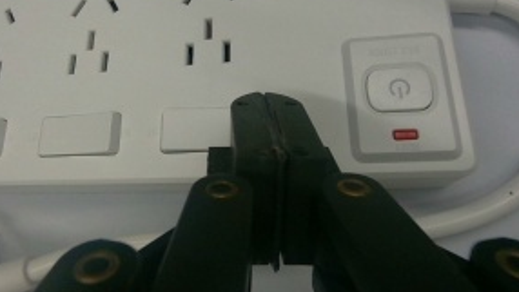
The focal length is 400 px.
Judging by the image, how wide do you think the power button @ (x=398, y=86) is? Round it. Answer in a sentence.

For the power button @ (x=398, y=86), the width is 2 centimeters.

From the camera's point of view, which is nearer: the power button @ (x=398, y=86) or the power strip @ (x=66, y=73)? Answer in a sentence.

Checking the power button @ (x=398, y=86) against the power strip @ (x=66, y=73), the one with less depth is the power button.

how far between the power strip @ (x=66, y=73) and the power button @ (x=398, y=86)
Round it. Answer in a sentence.

The 3D distance between the power strip @ (x=66, y=73) and the power button @ (x=398, y=86) comes to 11 centimeters.

